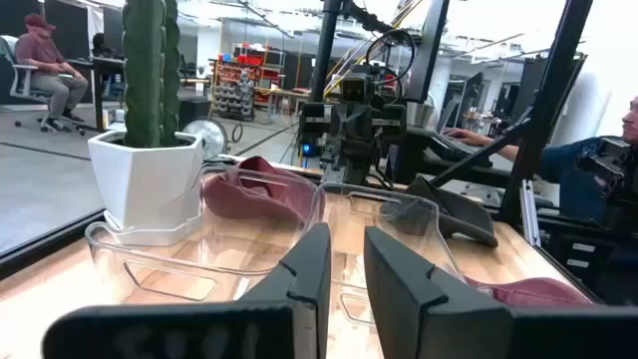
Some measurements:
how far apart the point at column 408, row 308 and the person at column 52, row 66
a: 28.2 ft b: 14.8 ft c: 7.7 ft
b
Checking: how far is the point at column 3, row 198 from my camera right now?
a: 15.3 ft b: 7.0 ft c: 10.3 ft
b
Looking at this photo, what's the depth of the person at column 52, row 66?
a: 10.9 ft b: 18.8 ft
a
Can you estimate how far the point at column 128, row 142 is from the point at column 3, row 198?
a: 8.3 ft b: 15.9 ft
a
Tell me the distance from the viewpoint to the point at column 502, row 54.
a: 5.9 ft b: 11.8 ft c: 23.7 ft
b
